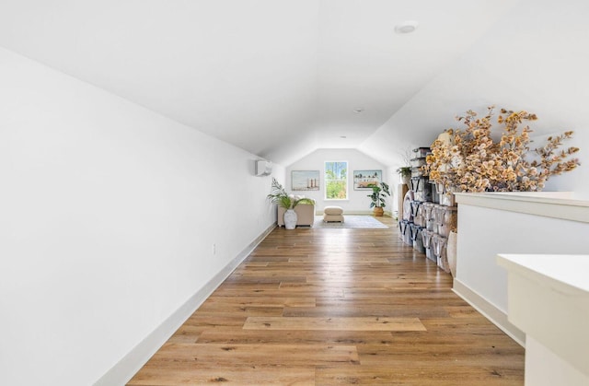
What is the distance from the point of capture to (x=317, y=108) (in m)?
4.66

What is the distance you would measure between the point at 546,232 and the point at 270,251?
12.1ft

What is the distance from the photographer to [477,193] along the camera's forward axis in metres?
3.00

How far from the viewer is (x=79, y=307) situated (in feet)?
4.93

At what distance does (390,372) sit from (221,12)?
2.13m

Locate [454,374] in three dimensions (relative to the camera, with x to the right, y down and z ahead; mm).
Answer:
(910, 1034, 1880)

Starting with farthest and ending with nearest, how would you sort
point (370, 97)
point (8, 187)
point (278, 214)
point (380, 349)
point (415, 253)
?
point (278, 214)
point (415, 253)
point (370, 97)
point (380, 349)
point (8, 187)

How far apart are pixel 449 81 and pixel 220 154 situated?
2.51 metres

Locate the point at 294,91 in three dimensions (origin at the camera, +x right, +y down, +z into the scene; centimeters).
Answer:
(0, -105, 342)

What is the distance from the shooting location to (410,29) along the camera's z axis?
2271mm

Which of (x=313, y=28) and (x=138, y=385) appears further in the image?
(x=313, y=28)

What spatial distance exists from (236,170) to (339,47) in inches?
92.4

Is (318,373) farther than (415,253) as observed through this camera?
No

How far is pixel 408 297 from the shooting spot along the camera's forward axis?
10.3 feet

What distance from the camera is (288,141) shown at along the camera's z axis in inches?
246

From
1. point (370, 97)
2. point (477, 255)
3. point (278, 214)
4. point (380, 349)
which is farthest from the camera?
point (278, 214)

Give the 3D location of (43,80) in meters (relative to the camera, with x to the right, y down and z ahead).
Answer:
(-1.00, -0.45, 1.31)

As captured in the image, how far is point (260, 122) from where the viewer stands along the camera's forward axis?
391 centimetres

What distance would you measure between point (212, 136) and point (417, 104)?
8.61ft

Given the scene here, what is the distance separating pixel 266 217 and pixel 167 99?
492 centimetres

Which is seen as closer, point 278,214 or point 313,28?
point 313,28

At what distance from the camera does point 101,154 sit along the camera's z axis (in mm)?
1663

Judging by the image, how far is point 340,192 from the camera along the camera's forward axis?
11.2 meters
